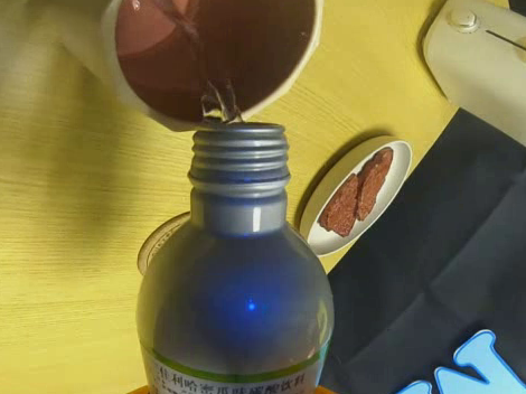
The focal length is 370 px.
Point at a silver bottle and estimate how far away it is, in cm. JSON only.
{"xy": [233, 301], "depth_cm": 8.8}
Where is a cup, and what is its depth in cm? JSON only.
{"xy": [188, 5], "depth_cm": 16.8}
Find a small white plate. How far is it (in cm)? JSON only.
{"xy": [322, 243], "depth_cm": 50.2}
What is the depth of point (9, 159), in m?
0.193
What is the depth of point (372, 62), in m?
0.318
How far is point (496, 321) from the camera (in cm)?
57.7
